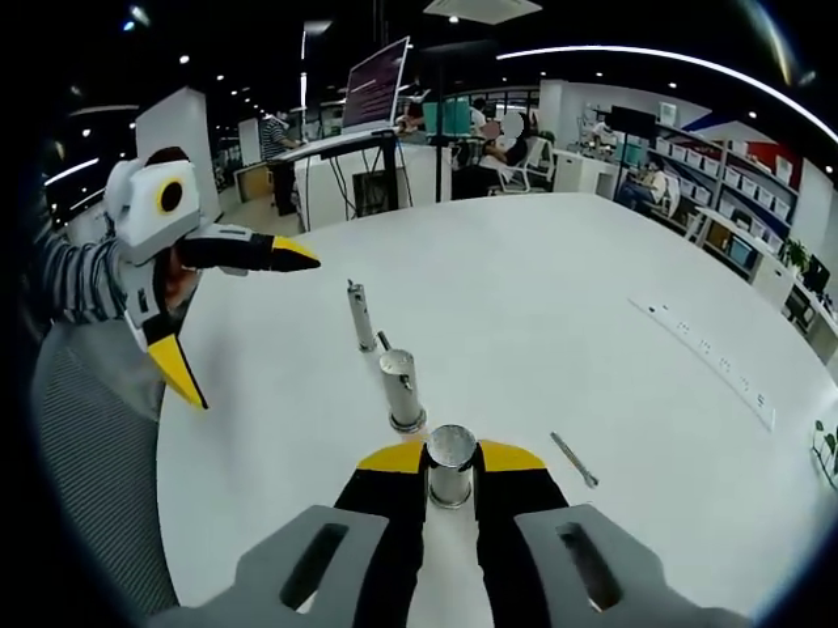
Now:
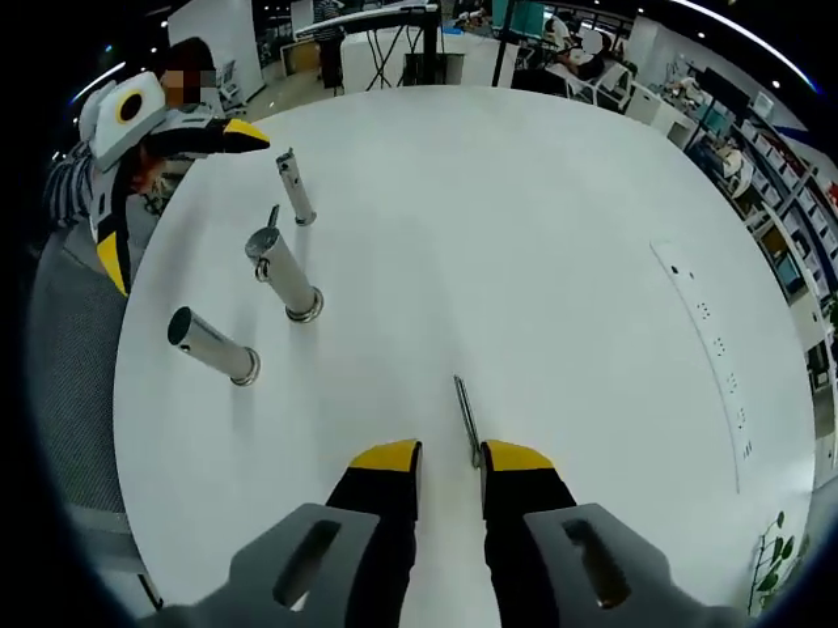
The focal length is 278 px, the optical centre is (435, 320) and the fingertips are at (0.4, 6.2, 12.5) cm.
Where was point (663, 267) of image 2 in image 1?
[642, 311]
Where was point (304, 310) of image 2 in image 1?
[412, 422]
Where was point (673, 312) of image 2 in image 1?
[660, 339]
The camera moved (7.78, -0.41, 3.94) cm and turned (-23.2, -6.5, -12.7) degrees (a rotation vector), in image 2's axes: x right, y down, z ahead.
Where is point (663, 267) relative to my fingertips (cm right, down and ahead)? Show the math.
Match in image 1: (642, 311)
Lens distortion: too large to triangulate
Depth ≈ 20.1 cm
Right of the camera ≈ 22.4 cm
Down from the camera ≈ -5.2 cm
From the fingertips = (right, down, depth) - fingertips = (22.4, -5.2, 20.1) - (0.4, 6.2, 12.5) = (22.0, -11.4, 7.6) cm
Between the fingers? no
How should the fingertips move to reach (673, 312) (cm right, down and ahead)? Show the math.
Match in image 1: (660, 339)
Lens distortion: too large to triangulate
Depth ≈ 17.9 cm
Right of the camera ≈ 21.2 cm
Down from the camera ≈ -0.7 cm
From the fingertips = (right, down, depth) - fingertips = (21.2, -0.7, 17.9) - (0.4, 6.2, 12.5) = (20.8, -6.9, 5.4) cm
Between the fingers? no
